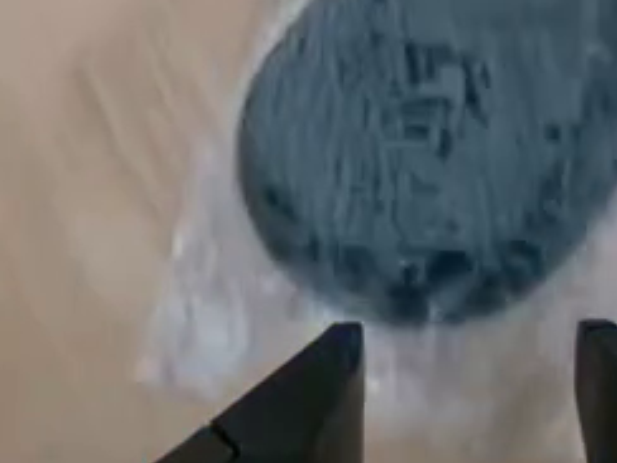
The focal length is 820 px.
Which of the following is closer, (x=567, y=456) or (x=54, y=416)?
(x=567, y=456)

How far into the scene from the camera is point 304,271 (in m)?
0.163

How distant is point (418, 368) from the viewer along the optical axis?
6.15 inches

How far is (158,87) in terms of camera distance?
0.181 m

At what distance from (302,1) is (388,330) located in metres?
0.073

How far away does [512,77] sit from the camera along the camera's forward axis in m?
0.156

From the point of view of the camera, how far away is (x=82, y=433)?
0.170m

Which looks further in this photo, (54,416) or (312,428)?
(54,416)

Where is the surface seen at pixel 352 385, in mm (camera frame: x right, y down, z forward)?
(5, 17, 88)

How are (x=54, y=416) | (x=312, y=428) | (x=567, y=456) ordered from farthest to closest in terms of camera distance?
(x=54, y=416)
(x=567, y=456)
(x=312, y=428)

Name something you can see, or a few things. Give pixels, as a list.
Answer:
- clear bag (446,97)

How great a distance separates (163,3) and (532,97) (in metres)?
0.084

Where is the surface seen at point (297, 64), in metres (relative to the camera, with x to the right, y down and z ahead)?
(-0.002, -0.034, 0.170)

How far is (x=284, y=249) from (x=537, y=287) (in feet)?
0.164

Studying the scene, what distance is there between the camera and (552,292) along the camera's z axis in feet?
0.500

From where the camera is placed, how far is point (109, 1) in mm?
188

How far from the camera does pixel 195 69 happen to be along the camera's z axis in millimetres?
180

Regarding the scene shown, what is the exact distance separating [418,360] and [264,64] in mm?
69
